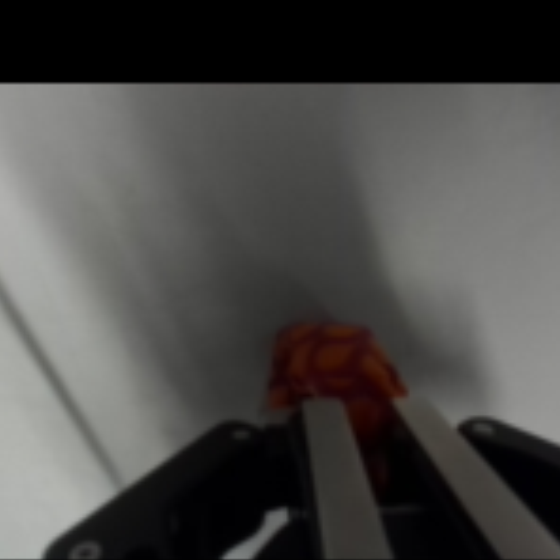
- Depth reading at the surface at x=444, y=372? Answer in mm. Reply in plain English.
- The depth is 172 millimetres.
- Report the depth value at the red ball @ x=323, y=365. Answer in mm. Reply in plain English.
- I'd estimate 131 millimetres.
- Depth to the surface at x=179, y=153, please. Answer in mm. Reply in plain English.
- 155 millimetres or so.
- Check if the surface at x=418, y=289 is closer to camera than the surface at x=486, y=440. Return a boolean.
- False
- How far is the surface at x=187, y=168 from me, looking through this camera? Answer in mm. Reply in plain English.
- Roughly 156 millimetres from the viewpoint.
